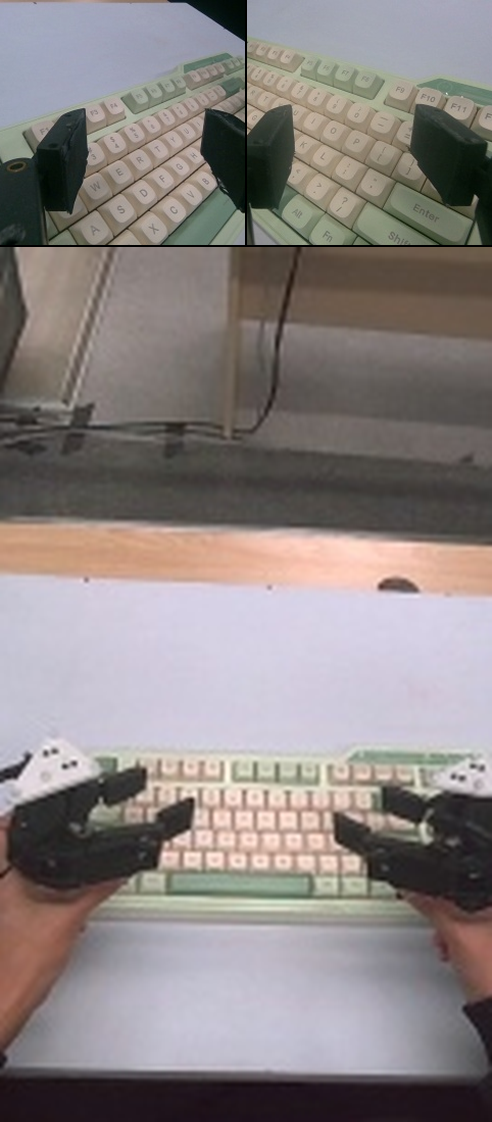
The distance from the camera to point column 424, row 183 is 12.8 cm.
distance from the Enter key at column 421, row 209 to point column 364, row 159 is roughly 4.3 cm
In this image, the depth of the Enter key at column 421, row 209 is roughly 12.0 cm.
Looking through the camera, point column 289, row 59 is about 19.6 cm away.
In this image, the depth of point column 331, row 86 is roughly 18.2 cm.
